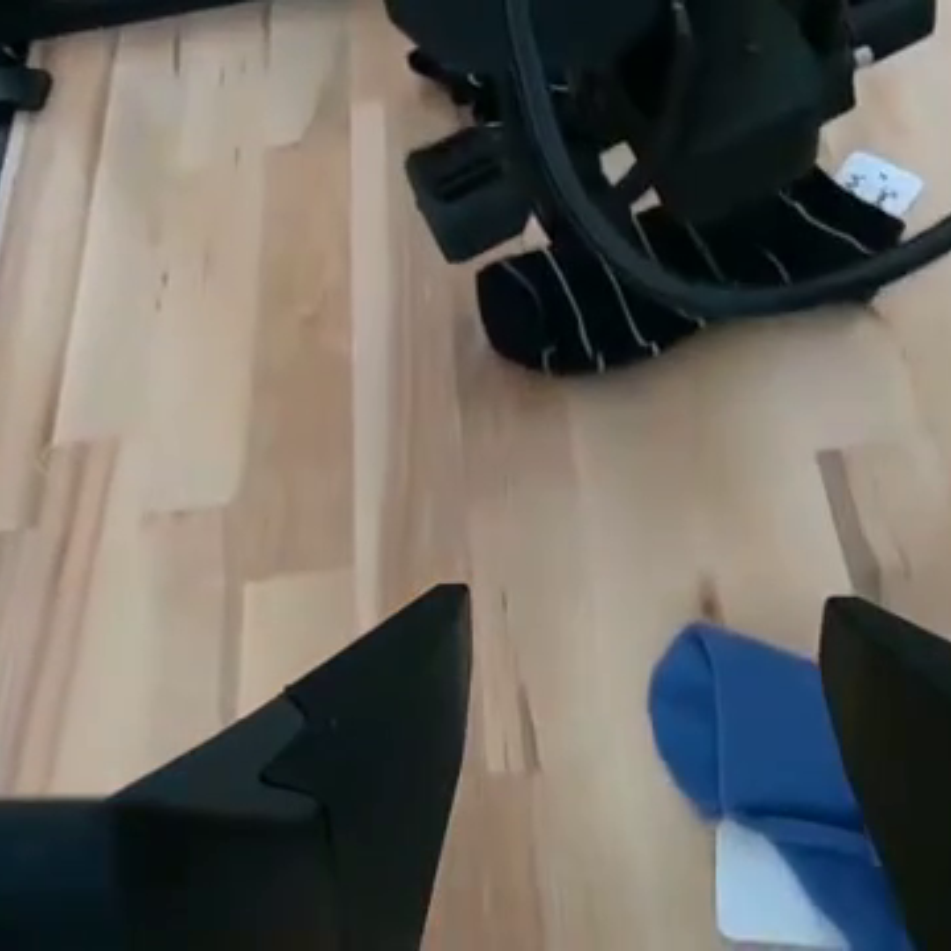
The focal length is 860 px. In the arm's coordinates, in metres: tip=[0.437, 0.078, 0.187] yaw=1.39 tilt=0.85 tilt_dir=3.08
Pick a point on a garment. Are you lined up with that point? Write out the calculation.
Garment: pixel (740, 722)
Where the gripper would land if lowered vertically: (682, 808)
Gap right in the picture ~ 0.019 m
Gap up in the picture ~ 0.022 m
Picture right, in the arm's axes = (cos(yaw), sin(yaw)) = (cos(1.39), sin(1.39)) = (0.180, 0.984)
Picture up, in the arm's axes = (-sin(yaw), cos(yaw)) = (-0.984, 0.180)
Move = gap right * picture right + gap up * picture up = 0.019 * (0.180, 0.984) + 0.022 * (-0.984, 0.180) = (-0.018, 0.023) m
Goal = tip + move = (0.437, 0.078) + (-0.018, 0.023) = (0.419, 0.101) m
Distance to move = sqrt((-0.018)**2 + 0.023**2) = 0.029 m
Lined up (within 0.02 m)? 0.029 >= 0.02, so no
